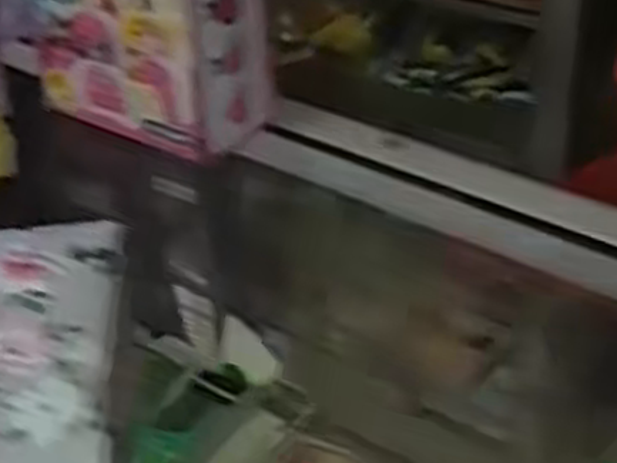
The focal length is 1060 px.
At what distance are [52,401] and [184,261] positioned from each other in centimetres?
137.9

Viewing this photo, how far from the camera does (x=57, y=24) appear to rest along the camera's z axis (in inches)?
22.90

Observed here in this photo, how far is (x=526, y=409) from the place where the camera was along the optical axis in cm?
163.4

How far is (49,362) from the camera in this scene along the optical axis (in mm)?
339

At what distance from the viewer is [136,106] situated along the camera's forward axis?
0.581m

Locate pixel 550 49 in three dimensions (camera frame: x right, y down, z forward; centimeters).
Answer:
(25.8, -19.5, 114.7)

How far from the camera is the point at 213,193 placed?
1.637 metres

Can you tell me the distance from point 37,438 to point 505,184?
301mm

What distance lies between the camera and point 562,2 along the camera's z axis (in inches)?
44.02

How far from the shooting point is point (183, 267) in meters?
1.701

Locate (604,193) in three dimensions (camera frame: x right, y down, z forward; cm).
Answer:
(32.1, -4.2, 117.3)

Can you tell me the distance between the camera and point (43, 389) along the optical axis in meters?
0.330

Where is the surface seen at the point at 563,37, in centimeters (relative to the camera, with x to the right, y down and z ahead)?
(26.7, -20.4, 112.9)

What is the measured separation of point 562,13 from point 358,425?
0.813 metres

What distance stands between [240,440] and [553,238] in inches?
11.00

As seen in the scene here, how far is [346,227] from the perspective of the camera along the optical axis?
1645 mm
